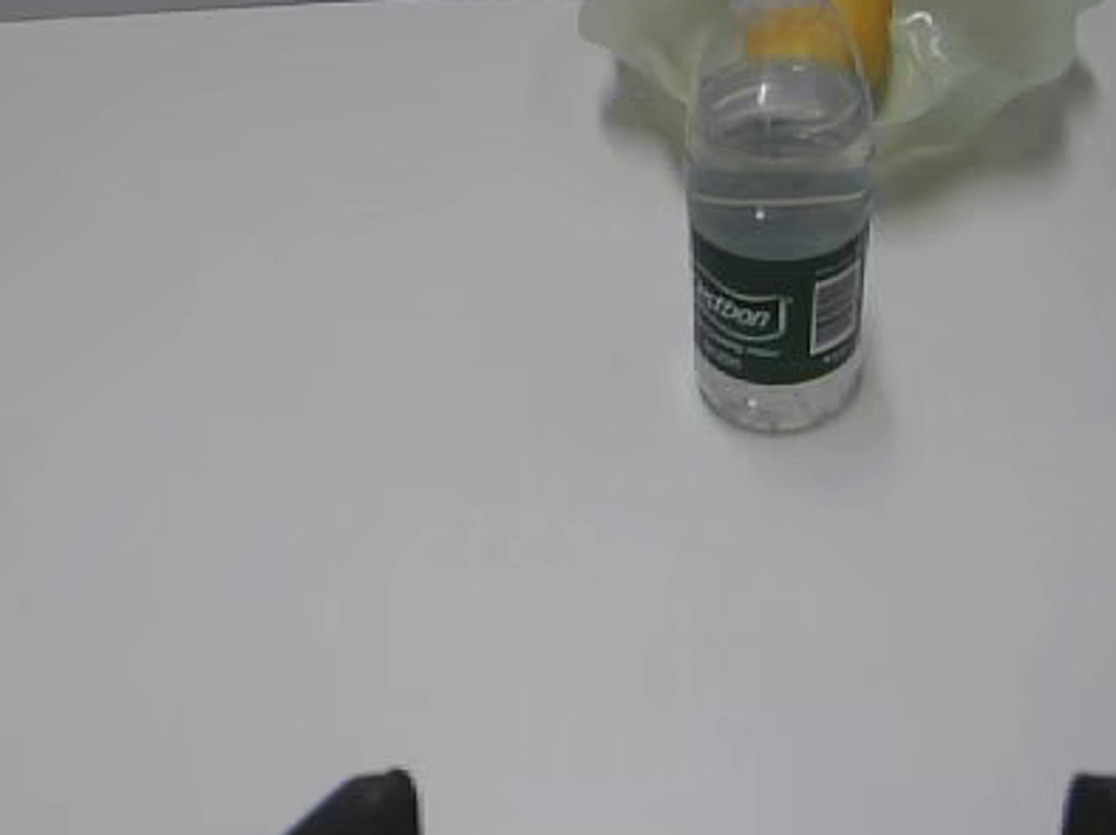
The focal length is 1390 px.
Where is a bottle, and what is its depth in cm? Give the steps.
Location: (777, 213)
Endpoints: (687, 155), (874, 166)
Apparent size = √((874 − 687)² + (166 − 155)²) = 187 px
Actual size ≈ 5.6 cm
Depth = focal length × actual size / apparent size = 1390 × 5.6 / 187 = 41.6 cm
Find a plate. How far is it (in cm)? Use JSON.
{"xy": [998, 4], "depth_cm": 62.7}
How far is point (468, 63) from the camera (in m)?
0.649
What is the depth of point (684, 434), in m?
0.482
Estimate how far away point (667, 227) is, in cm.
56.2
